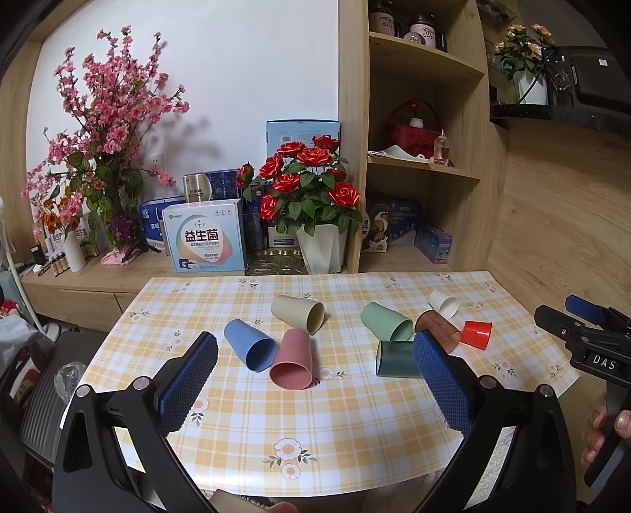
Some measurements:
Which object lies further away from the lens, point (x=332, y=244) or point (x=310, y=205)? Point (x=332, y=244)
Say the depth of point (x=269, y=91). 77.8 centimetres
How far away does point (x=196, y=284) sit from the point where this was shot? 67.5 centimetres
